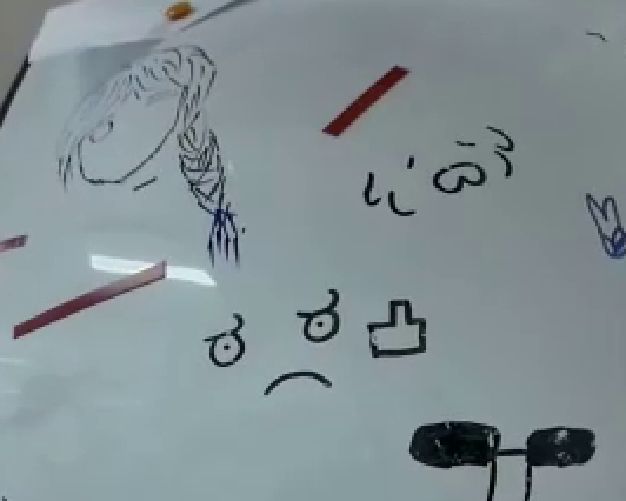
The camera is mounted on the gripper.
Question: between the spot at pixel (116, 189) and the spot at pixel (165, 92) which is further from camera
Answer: the spot at pixel (165, 92)

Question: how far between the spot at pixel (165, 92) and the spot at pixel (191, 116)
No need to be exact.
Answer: ~52 millimetres

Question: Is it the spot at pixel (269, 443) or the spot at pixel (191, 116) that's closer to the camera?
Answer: the spot at pixel (269, 443)

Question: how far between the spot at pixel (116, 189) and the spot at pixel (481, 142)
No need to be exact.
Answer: ~230 millimetres

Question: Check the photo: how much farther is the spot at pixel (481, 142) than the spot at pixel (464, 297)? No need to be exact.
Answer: ~48 millimetres

